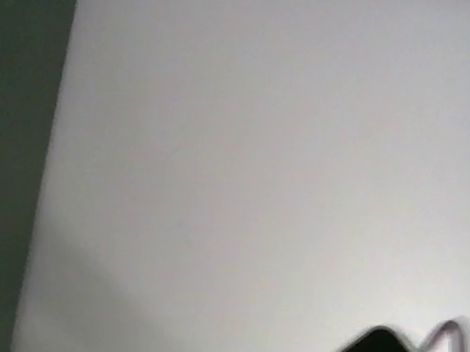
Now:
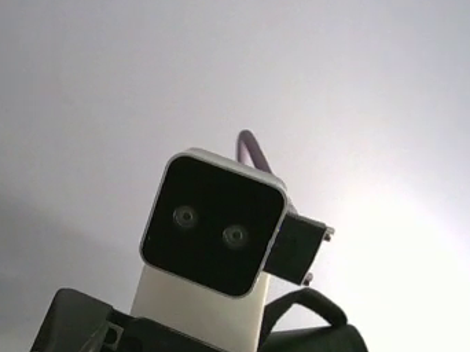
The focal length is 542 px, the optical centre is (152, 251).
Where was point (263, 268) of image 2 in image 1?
moved
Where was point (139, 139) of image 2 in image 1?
[235, 294]
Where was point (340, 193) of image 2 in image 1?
out of view
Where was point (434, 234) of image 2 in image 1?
out of view
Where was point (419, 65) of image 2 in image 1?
out of view
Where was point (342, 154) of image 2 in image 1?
out of view
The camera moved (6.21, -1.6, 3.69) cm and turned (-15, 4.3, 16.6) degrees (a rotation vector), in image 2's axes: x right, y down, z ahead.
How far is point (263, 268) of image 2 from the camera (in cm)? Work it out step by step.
Match in image 1: it moved, so can't triangulate
Depth: about 18.7 cm
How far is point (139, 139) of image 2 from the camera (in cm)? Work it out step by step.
Match in image 1: (235, 294)
Lens distortion: small
With the camera's turn undone = (235, 294) rotated by (15, -4.3, -16.6) degrees = (183, 133)
Parallax in x = 183 - 139 = 44 px
Pixels from centre = 183 - 152 = 31 px
Depth = (focal length * move right - pixels from centre * move ahead) / parallax = (542 * 6.21 - 31 * 3.69) / 44 = (3365.82 - 114.39) / 44 = 3251.43 / 44 = 73.9 cm
